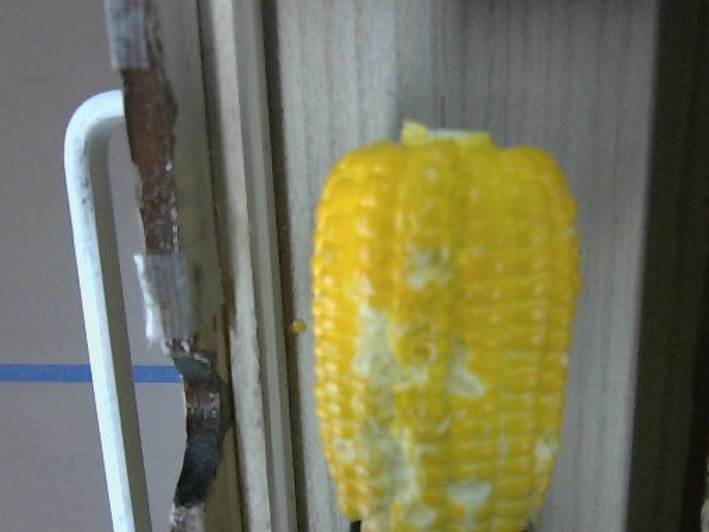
Of the two, pixel x=344, y=494 and pixel x=2, y=222, which one is farther back? -> Pixel x=2, y=222
please estimate depth for pixel x=225, y=178
(in mm) Roughly is fine. -> 171 millimeters
Which is the more faraway one, pixel x=182, y=521 or pixel x=487, y=518? -> Pixel x=182, y=521
Estimate the distance from the camera to pixel x=272, y=465. (in mm) Roughly is fine. -> 193 millimeters
